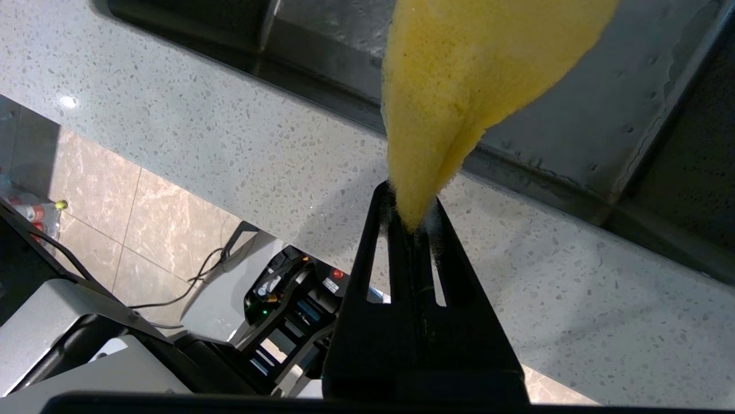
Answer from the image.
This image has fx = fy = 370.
How far off is the point at <340, 132> from whoever took this picture?
0.25m
How far off is the point at <669, 161> from whoever took this picture?
0.35m
How far off is the point at <631, 292> from whoever took this picture?
0.22m
How far off is the point at <103, 233> from whoever took this picture?
1.55m
How far off is the point at <506, 245> from whoever took this picture?
0.24m
How far off is the point at <543, 278> from whoever took this picture?
0.23m
